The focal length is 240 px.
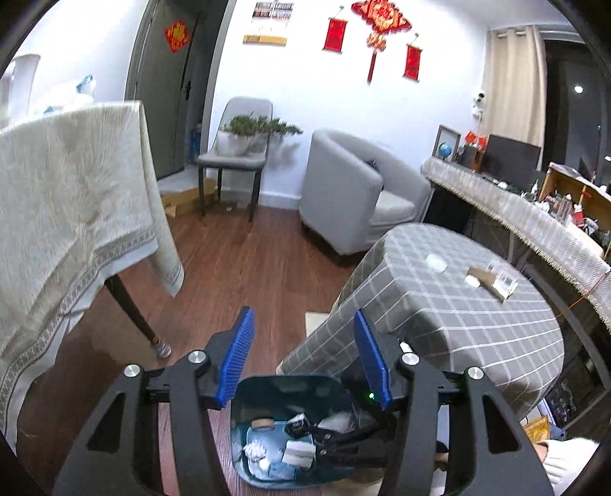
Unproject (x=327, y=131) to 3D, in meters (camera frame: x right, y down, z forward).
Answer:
(0.155, -0.775, 1.352)

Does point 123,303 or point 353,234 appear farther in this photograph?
point 353,234

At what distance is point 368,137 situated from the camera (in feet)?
5.199

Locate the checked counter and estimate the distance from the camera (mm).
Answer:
(458, 324), 251 mm

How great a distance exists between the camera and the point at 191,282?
963 millimetres

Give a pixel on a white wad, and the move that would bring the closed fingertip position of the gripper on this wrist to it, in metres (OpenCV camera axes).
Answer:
(436,262), offset (0.249, -0.016, 0.258)

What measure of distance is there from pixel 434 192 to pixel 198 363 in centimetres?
187.3

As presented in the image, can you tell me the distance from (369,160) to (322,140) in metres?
0.507

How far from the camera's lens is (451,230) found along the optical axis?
1715 mm

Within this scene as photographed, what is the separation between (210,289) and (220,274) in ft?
0.384

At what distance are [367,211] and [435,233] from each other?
1.804 ft

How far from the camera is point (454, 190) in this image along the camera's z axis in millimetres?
1337

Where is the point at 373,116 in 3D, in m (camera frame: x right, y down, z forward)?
(0.524, -1.021, 1.495)

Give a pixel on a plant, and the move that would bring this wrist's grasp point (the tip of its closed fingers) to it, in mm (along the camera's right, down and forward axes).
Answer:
(260, 126), offset (-269, -822, 1164)

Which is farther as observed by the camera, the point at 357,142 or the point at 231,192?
the point at 231,192

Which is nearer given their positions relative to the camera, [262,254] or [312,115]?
[262,254]

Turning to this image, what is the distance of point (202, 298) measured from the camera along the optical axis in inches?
35.28

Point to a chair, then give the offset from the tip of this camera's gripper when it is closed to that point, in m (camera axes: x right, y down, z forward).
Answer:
(232,161), offset (-0.400, -0.548, 1.077)

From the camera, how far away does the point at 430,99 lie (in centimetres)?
138.4

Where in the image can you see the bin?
(252, 397)

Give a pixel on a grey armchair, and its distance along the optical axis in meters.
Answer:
[344, 191], 1.106 meters

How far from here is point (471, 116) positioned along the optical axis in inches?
55.51

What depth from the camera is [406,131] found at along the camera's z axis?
1.546 m
